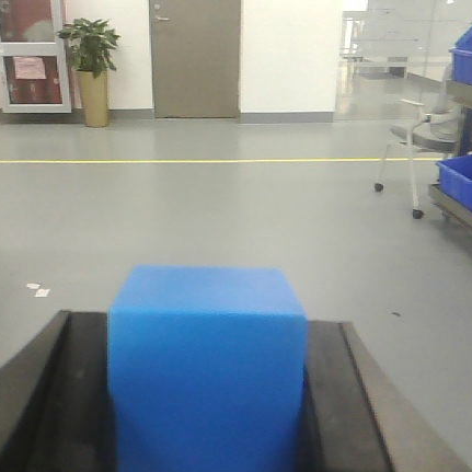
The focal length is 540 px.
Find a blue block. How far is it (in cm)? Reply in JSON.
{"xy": [208, 342], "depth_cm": 10.2}
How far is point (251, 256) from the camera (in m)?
2.478
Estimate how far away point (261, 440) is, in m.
0.097
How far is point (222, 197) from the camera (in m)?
3.216
